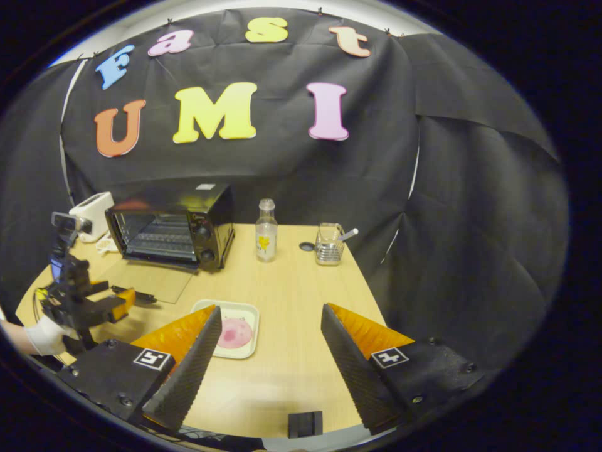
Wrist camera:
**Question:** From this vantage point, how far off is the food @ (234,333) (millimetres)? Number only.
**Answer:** 323

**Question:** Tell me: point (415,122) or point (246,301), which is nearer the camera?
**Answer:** point (246,301)

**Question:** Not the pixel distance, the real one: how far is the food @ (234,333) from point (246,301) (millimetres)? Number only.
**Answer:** 101

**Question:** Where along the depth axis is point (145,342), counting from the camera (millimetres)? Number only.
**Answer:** 65

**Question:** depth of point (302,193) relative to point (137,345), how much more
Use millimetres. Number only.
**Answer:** 779

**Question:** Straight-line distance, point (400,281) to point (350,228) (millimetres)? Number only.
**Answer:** 416

